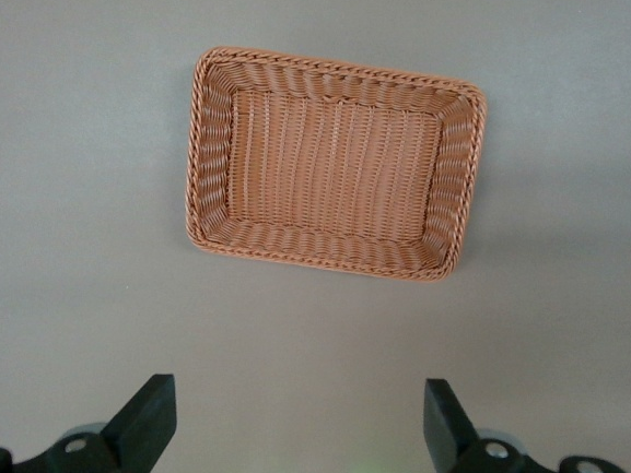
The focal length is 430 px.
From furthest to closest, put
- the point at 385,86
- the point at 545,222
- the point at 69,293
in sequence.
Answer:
the point at 69,293
the point at 545,222
the point at 385,86

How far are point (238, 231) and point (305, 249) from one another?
0.094 meters

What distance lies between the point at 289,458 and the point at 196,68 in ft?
1.912

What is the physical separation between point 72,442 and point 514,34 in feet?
1.998

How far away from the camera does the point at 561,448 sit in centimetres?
64.6

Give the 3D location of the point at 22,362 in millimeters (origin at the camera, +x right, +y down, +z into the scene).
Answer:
(-447, 192, 651)

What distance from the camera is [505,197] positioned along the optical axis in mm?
571

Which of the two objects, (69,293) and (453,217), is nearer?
(453,217)

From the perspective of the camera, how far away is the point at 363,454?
0.661m

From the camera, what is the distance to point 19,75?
0.563 meters

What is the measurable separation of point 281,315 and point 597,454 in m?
0.544

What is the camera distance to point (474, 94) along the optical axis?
48.5 cm

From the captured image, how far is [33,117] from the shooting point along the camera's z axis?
57.4 cm

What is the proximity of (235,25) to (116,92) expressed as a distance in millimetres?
180

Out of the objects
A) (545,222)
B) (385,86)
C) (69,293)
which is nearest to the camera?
(385,86)

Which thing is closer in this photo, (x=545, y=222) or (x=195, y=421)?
(x=545, y=222)

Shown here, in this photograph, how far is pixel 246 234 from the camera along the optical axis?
1.864 feet

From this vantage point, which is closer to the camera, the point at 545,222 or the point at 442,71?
the point at 442,71

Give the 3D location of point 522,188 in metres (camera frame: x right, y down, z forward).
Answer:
(0.281, -0.066, 0.568)

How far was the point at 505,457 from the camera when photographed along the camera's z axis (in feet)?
0.330

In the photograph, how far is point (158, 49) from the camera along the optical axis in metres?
0.550

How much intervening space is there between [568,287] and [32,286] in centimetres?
77.7

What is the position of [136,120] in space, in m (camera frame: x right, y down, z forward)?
(-0.238, -0.154, 0.570)
